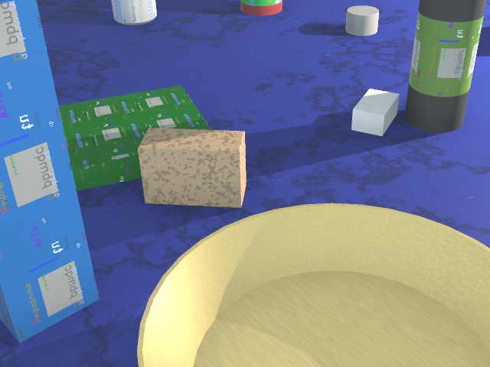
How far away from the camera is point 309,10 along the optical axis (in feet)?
3.177

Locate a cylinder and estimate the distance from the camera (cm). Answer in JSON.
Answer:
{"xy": [362, 21], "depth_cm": 85.4}

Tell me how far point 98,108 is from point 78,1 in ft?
1.584

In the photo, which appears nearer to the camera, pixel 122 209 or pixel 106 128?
pixel 122 209

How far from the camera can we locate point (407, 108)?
640mm

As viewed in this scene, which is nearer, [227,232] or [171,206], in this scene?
[227,232]

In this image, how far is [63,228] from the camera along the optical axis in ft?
1.272

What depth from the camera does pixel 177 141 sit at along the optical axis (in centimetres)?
50.8

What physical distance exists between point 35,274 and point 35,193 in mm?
57

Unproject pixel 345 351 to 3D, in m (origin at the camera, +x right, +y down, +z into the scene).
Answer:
(0.063, 0.105, 0.384)

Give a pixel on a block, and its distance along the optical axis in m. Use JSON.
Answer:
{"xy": [375, 112], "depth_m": 0.615}

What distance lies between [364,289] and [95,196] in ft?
0.825

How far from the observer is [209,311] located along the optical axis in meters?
0.407

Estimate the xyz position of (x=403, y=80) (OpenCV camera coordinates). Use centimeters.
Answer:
(19.0, -12.3, 73.5)

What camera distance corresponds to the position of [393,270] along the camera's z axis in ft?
1.435

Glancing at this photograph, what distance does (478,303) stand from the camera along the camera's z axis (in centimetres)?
39.8

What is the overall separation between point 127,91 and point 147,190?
0.793 feet

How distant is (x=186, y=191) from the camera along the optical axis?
0.520 metres

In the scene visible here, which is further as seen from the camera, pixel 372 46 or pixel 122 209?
pixel 372 46
